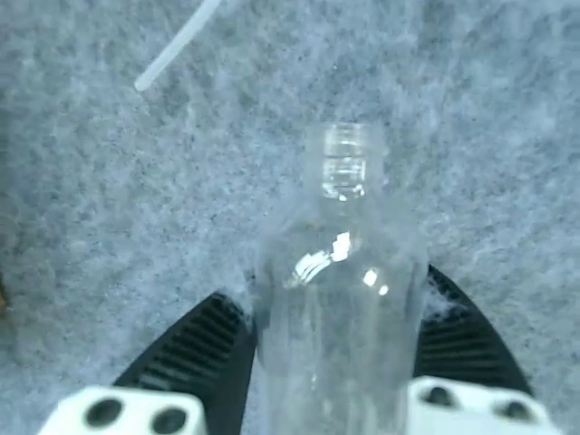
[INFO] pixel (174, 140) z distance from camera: 115 millimeters.
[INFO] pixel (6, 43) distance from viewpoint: 109 millimeters.
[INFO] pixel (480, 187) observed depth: 112 millimeters.
